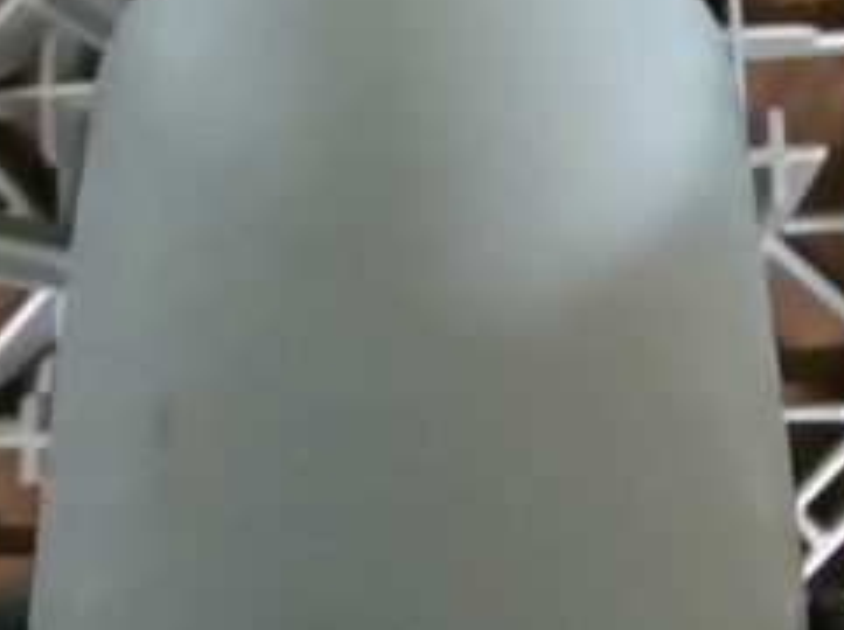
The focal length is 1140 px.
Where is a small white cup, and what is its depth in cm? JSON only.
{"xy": [418, 365], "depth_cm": 7.8}
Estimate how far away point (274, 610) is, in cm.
7.2
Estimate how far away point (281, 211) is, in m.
0.08
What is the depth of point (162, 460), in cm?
8.0
